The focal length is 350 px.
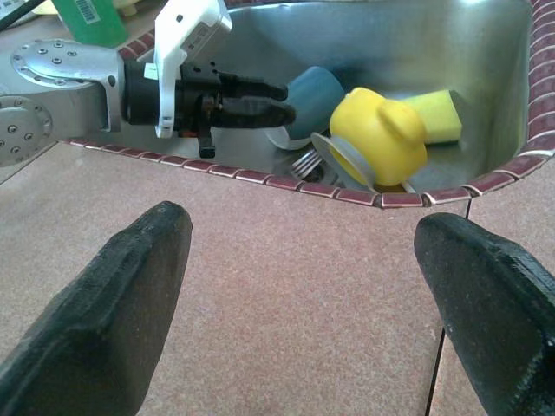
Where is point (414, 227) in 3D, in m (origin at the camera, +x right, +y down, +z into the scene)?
(0.058, 0.011, 0.148)

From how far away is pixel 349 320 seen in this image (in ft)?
0.410

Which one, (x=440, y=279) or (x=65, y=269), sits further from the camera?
(x=65, y=269)

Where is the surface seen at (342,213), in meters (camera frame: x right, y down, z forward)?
(0.030, 0.005, 0.161)

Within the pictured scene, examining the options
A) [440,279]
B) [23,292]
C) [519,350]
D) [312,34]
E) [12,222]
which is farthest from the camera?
[312,34]

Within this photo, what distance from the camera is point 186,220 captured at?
97 millimetres

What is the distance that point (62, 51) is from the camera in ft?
0.735

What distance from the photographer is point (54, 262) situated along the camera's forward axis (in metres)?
0.177

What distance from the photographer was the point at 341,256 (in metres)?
0.144

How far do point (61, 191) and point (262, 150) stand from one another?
0.299 metres

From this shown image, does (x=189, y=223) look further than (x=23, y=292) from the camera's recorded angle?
No

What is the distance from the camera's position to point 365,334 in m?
0.120

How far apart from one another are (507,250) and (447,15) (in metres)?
0.380

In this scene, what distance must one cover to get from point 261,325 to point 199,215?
0.071m

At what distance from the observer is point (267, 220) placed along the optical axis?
0.167 meters

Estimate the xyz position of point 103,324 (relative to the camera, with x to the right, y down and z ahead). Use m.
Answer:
(-0.027, 0.019, 0.055)

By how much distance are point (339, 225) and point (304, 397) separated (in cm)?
7.2

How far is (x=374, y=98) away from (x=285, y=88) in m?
0.082

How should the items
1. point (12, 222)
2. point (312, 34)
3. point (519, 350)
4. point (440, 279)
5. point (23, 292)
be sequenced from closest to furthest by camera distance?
point (519, 350) → point (440, 279) → point (23, 292) → point (12, 222) → point (312, 34)

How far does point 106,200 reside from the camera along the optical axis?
204mm

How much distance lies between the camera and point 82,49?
23.1 cm

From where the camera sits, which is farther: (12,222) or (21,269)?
(12,222)

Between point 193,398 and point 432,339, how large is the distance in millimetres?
82
